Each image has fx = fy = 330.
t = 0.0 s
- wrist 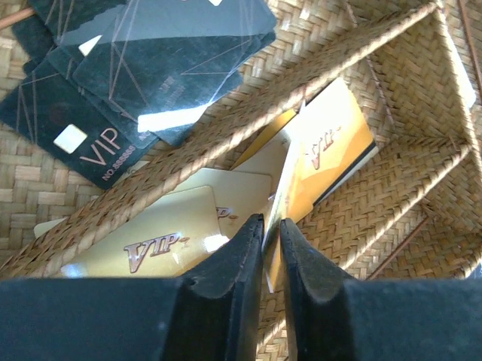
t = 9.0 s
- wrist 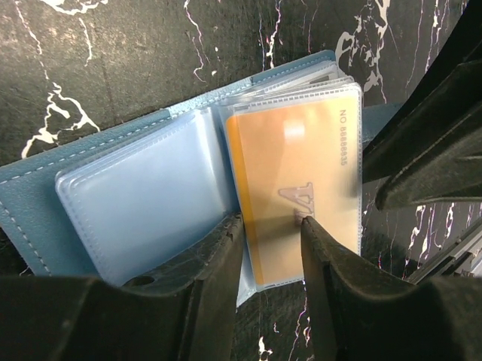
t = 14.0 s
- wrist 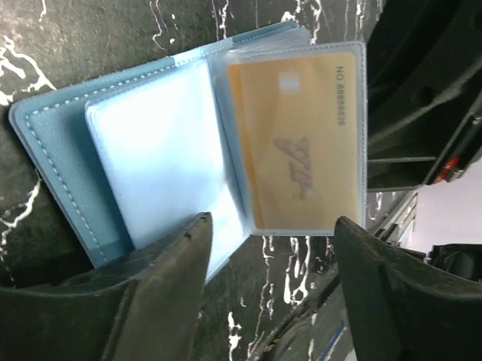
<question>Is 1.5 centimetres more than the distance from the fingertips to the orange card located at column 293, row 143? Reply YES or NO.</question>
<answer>NO.</answer>
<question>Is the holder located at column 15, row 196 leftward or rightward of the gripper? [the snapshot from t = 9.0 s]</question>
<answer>Left.</answer>
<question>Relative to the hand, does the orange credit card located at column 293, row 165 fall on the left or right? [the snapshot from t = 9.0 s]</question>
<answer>Right.</answer>
